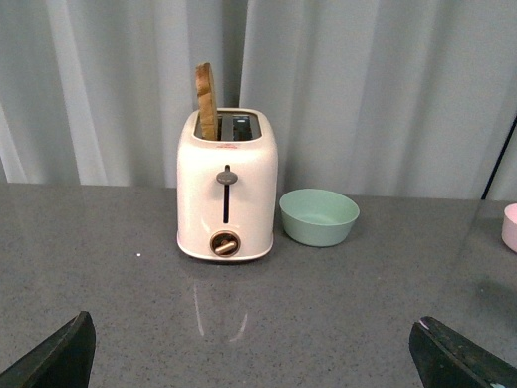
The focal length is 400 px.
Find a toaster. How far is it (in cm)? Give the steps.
Location: (226, 177)
Endpoints: (177, 185), (276, 185)
Size in the image = 276 − 177 = 99 px
Real size ≈ 12.3 cm
Distance = focal length × real size ÷ size in the image = 400 × 12.3 ÷ 99 = 49.7 cm
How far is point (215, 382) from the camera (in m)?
0.384
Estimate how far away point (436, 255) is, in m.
0.580
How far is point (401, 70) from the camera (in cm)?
64.3
